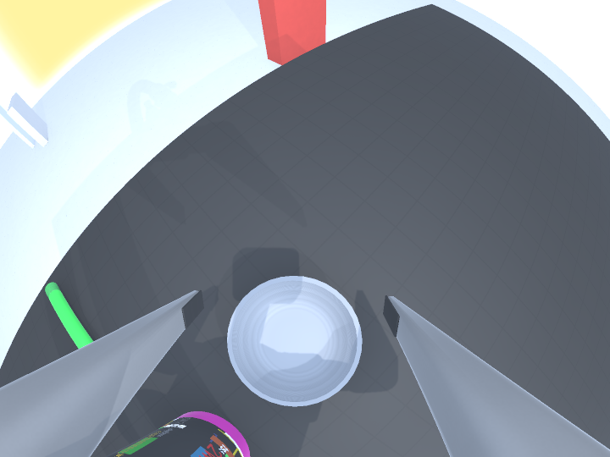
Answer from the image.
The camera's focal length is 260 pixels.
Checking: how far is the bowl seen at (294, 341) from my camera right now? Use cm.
15.7 cm
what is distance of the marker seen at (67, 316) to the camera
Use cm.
15.2 cm
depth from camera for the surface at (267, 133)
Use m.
0.222 m
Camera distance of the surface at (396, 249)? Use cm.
18.0 cm
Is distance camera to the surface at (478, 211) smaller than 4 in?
Nope
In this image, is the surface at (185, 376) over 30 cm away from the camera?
Nope
